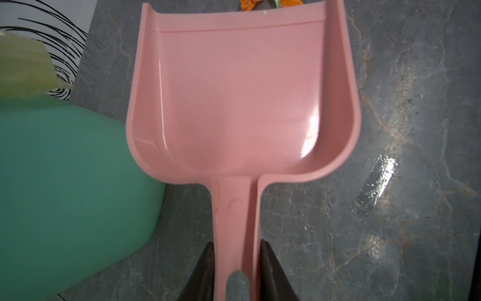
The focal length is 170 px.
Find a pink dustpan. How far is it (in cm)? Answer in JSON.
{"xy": [244, 114], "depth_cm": 12.6}
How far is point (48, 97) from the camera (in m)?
0.144
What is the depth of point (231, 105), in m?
0.127
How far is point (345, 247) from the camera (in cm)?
19.3
